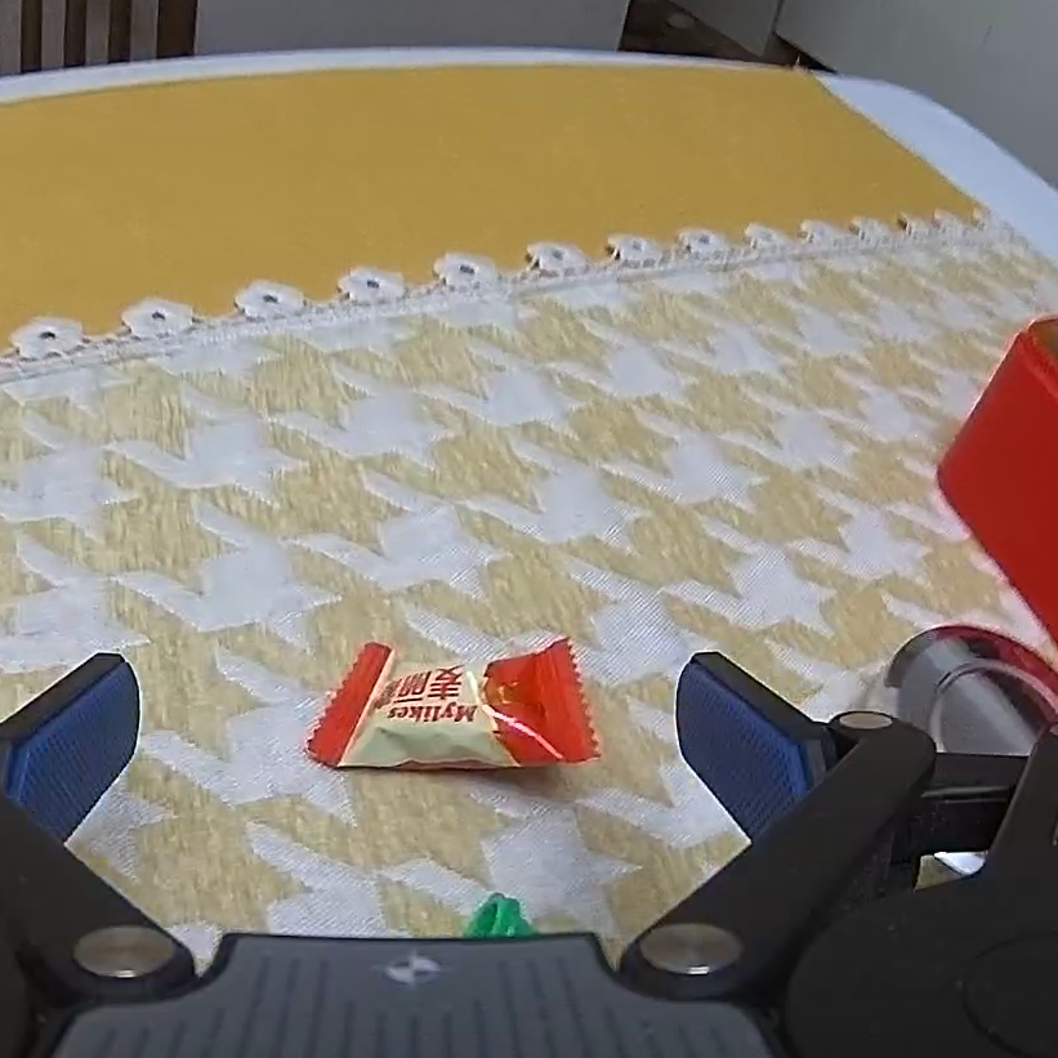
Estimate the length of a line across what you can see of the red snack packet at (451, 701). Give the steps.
Actual size ~ 2.1 cm
Edge pixels: (451, 663), (453, 767)
Size in the image = sqrt((453 - 451)**2 + (767 - 663)**2) = 104 px
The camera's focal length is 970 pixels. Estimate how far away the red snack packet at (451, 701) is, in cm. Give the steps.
Depth = focal length * actual size / size in the image = 970 * 2.1 / 104 = 19.6 cm
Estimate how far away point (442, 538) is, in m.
0.244
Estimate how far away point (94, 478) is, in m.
0.242
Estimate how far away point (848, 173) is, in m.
0.446
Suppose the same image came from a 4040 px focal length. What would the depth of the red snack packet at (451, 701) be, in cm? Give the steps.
Depth = focal length * actual size / size in the image = 4040 * 2.1 / 104 = 81.6 cm
